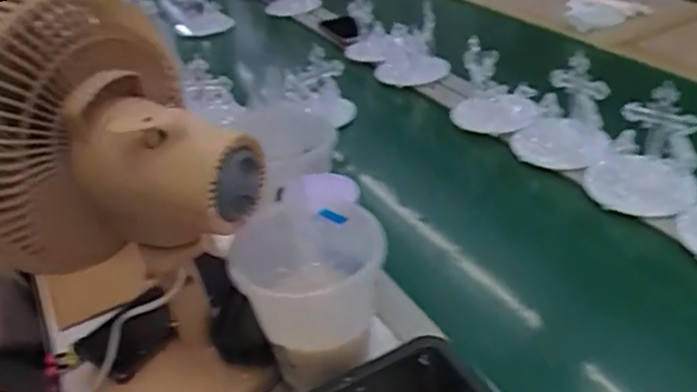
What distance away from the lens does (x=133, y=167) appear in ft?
1.445

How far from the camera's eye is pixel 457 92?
1042 mm

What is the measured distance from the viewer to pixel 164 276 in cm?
48.3

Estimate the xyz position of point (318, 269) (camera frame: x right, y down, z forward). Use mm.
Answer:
(-21, 52, 424)

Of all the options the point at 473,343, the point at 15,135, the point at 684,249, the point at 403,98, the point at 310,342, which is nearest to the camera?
the point at 15,135

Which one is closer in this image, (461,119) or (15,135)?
(15,135)

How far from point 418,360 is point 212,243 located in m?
0.179

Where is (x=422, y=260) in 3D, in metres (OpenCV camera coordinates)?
(0.082, 0.072, 0.670)

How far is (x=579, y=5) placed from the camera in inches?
46.53

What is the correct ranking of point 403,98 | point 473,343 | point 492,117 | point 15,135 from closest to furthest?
point 15,135 < point 473,343 < point 492,117 < point 403,98

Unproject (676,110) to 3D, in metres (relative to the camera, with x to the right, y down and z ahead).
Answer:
(0.387, -0.100, 0.701)

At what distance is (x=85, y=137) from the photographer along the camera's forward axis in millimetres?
431

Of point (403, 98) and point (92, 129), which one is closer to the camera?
point (92, 129)

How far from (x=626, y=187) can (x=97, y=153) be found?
60.2 cm

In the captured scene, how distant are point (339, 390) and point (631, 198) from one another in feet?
1.581

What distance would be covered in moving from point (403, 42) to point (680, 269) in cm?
61.2

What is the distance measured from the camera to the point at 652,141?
0.738 m

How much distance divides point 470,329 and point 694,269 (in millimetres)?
271

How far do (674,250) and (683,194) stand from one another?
7.8 cm

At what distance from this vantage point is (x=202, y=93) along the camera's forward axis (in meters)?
0.933

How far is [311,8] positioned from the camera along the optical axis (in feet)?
4.956

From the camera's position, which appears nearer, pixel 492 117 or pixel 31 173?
pixel 31 173

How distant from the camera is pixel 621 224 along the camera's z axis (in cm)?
76.4
